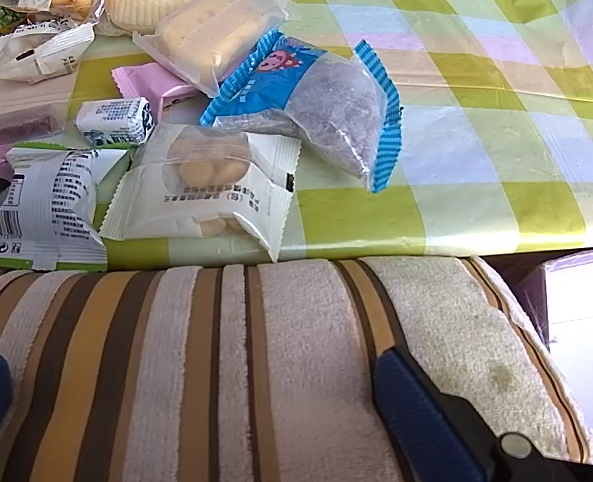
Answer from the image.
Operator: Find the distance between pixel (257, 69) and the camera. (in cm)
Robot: 18.9 cm
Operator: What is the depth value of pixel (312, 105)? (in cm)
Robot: 17.5 cm
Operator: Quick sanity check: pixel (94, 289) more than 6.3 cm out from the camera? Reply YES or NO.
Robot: YES
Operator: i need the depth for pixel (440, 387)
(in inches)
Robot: 4.5 in
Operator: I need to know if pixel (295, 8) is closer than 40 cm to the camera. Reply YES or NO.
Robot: YES
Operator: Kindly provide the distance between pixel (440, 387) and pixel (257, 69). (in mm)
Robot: 150 mm
